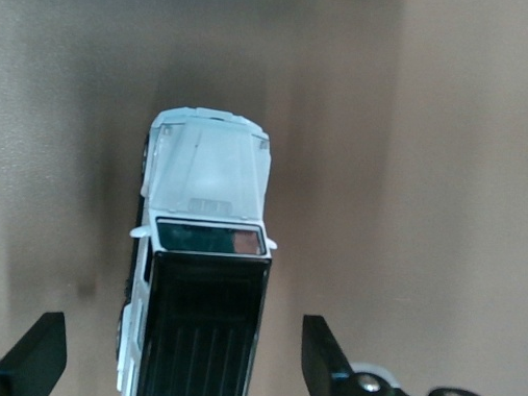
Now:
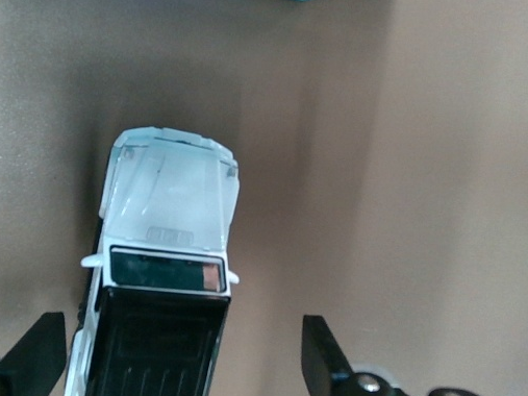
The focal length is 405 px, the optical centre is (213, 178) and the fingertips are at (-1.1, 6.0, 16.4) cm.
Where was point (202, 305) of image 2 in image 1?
[244, 267]
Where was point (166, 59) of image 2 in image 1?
[193, 45]
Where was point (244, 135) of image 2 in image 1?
[269, 121]
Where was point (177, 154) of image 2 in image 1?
[212, 130]
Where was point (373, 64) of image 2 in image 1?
[389, 39]
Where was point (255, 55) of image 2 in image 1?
[278, 37]
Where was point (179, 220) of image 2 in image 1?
[218, 191]
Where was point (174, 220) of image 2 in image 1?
[213, 191]
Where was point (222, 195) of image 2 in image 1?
[256, 167]
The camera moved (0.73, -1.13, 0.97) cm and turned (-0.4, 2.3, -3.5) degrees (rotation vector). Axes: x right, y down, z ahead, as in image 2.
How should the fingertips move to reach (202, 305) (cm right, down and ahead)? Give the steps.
In image 1: (244, 267)
Lens distortion: small
Corrected for the turn = (244, 267) rotated by (0.4, -2.3, 3.5) degrees = (222, 265)
Parallax in y = 265 − 305 = -40 px
Pixels from centre = 265 − 178 = 87 px
Depth = (focal length × move down − pixels from centre × move ahead) / parallax = (405 × (-1.13) − 87 × 0.97) / (-40) = (-457.65 − 84.39) / (-40) = -542.04 / (-40) = 13.6 cm
Right of the camera = (x − centre x) × depth / focal length = (202 − 213) × 13.6 / 405 = -0.4 cm
Down from the camera = (y − centre y) × depth / focal length = (305 − 178) × 13.6 / 405 = 4.3 cm
From the fingertips = (right, down, depth) − fingertips = (-0.4, 4.3, 13.6) − (-1.1, 6.0, 16.4) = (0.7, -1.7, -2.8) cm
Between the fingers? no
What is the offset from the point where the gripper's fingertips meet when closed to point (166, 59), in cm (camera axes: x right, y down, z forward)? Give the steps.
In image 1: (193, 45)
Lens distortion: small
Corrected for the turn = (193, 45) rotated by (0.4, -2.3, 3.5) degrees = (185, 40)
Parallax in x = 185 − 166 = 19 px
Pixels from centre = 185 − 213 = -28 px
Depth = (focal length × move right − pixels from centre × move ahead) / parallax = (405 × 0.73 − (-28) × 0.97) / 19 = (295.65 − (-27.16)) / 19 = 322.81 / 19 = 17.0 cm
Right of the camera = (x − centre x) × depth / focal length = (166 − 213) × 17.0 / 405 = -2.0 cm
Down from the camera = (y − centre y) × depth / focal length = (59 − 178) × 17.0 / 405 = -5.0 cm
From the fingertips = (right, down, depth) − fingertips = (-2.0, -5.0, 17.0) − (-1.1, 6.0, 16.4) = (-0.9, -11.0, 0.6) cm
Between the fingers? no
